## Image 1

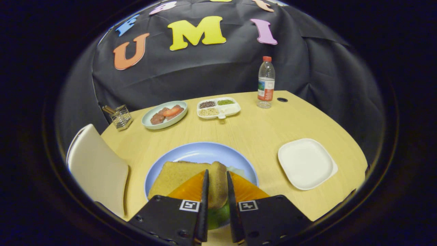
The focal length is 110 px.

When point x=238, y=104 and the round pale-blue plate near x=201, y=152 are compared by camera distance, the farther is point x=238, y=104.
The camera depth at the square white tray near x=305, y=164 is 17.0 centimetres.
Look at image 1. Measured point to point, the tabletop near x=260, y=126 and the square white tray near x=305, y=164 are 18.8 centimetres apart.
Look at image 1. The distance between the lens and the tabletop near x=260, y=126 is 32.0 centimetres.
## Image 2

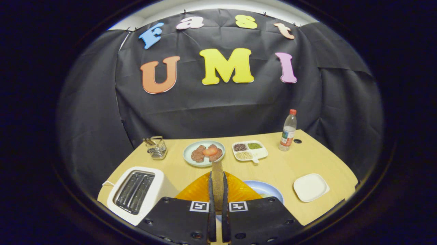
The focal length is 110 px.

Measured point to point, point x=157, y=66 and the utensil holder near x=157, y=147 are 64.3 centimetres apart.
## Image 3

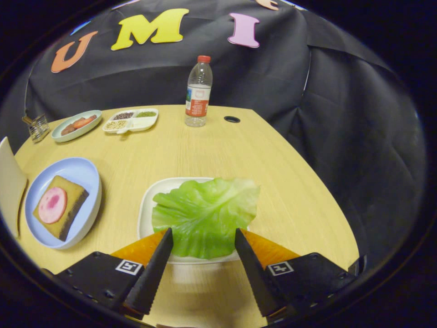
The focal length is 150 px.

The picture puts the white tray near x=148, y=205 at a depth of 18.3 centimetres.
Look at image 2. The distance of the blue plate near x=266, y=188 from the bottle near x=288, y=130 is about 31.1 centimetres.
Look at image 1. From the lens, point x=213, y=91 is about 67.6 centimetres away.
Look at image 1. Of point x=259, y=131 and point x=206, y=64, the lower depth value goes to point x=259, y=131.
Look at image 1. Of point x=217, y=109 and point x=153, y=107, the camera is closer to point x=217, y=109.
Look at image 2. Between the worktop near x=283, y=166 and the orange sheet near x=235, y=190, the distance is 39.8 centimetres.
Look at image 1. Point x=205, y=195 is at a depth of 8.1 centimetres.
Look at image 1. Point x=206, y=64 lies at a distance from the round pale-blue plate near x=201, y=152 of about 59.6 centimetres.
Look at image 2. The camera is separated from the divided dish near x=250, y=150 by 49.8 centimetres.
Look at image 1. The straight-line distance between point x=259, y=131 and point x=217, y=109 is 18.8 centimetres.
